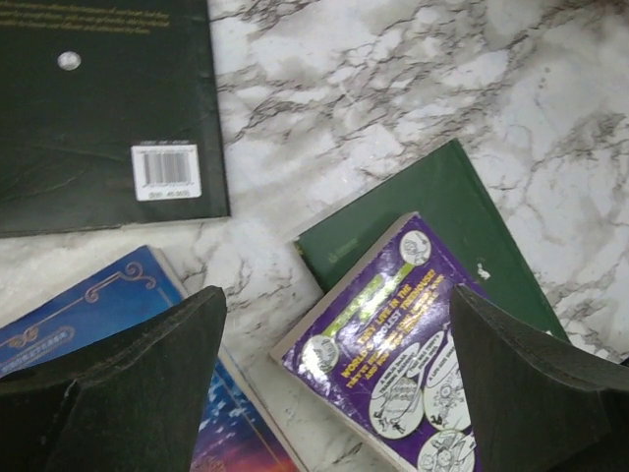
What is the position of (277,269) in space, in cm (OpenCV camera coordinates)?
(-2.4, 2.3, 28.9)

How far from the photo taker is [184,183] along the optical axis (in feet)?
0.858

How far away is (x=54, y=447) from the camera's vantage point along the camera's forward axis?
6.7cm

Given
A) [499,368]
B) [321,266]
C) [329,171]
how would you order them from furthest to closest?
[329,171] > [321,266] > [499,368]

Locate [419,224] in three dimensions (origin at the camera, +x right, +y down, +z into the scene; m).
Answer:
(0.070, -0.007, 0.278)

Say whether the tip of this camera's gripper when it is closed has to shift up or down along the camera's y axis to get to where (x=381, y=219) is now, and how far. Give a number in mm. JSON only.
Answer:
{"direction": "up", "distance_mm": 32}

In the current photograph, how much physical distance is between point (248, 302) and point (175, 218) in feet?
0.228

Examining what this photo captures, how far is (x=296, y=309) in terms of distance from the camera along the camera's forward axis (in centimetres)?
28.9

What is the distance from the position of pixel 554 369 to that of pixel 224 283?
230 mm

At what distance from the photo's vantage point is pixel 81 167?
248 mm

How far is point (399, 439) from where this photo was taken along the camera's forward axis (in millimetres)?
259

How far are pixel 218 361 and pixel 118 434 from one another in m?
0.157

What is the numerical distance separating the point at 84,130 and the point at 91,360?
0.664 feet

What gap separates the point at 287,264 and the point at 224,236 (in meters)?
0.045

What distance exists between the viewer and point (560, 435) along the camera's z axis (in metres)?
0.066

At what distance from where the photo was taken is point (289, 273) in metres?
0.290

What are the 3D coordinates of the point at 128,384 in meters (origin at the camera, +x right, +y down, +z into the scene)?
(-0.037, 0.030, 0.087)

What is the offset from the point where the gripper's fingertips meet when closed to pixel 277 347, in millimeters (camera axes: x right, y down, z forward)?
(-30, 49, 120)

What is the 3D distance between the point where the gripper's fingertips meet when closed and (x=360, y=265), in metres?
0.128

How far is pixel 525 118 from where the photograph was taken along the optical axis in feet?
1.164

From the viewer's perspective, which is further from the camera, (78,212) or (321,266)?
(321,266)

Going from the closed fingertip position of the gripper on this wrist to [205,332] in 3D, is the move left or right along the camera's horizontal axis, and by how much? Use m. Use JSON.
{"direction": "left", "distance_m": 0.040}

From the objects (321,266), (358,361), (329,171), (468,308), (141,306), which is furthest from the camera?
(329,171)

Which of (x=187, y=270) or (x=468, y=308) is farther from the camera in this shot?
(x=187, y=270)

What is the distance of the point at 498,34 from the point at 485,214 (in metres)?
0.165

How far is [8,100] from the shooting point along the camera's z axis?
243 millimetres

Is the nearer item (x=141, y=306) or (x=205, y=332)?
(x=205, y=332)
